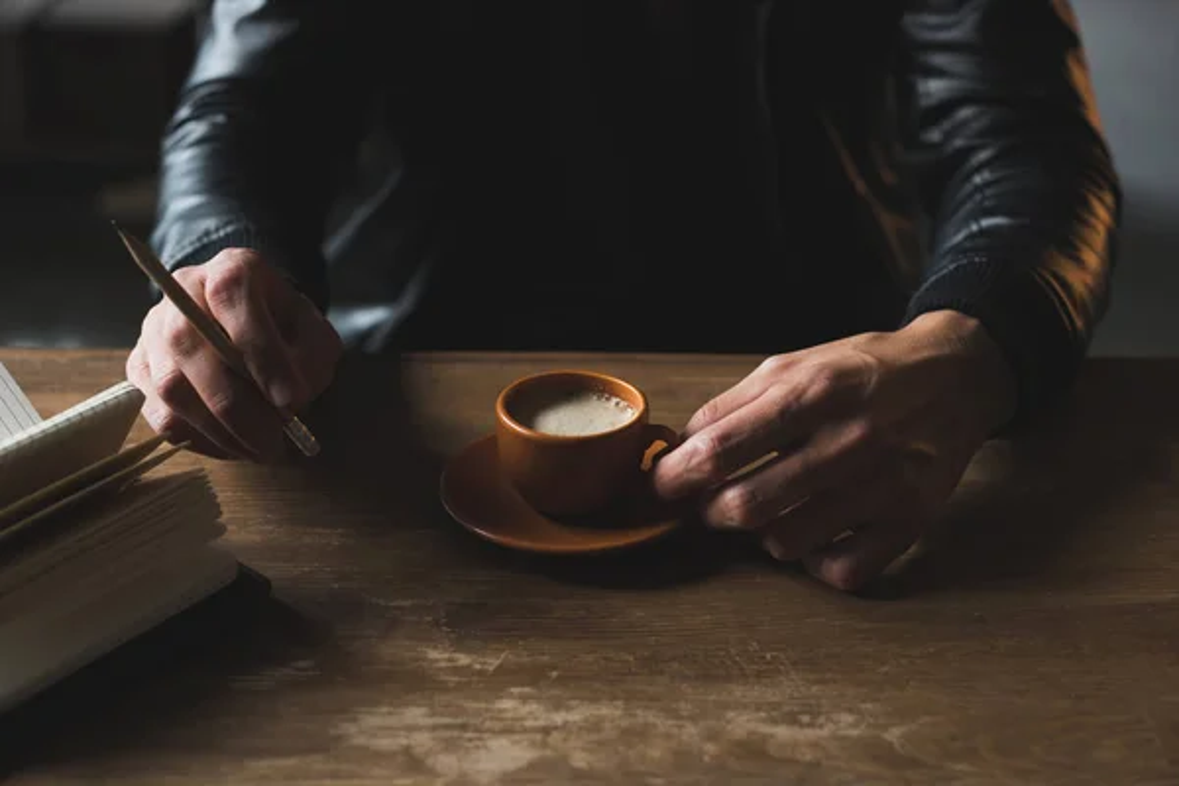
### Give me the width of the ceramic cup, please.
1: 7 centimetres
2: 31 centimetres
3: 11 centimetres
4: 19 centimetres
1: 7 centimetres

### To grasp the brown cup and saucer at 562,468, what opening width is needed?
1: 12 centimetres
2: 18 centimetres
3: 7 centimetres
1: 12 centimetres

### What is the maximum extent of the ceramic saucer at 529,525?
1: 8 centimetres
2: 11 centimetres
2: 11 centimetres

### How far away from the viewer does the brown cup and saucer at 562,468 sit?
1: 196 centimetres
2: 41 centimetres
3: 90 centimetres
3: 90 centimetres

